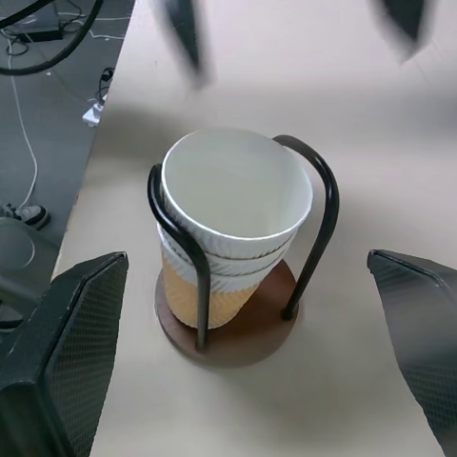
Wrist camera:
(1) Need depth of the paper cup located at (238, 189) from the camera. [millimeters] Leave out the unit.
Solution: 198
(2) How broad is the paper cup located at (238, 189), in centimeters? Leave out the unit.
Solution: 6.7
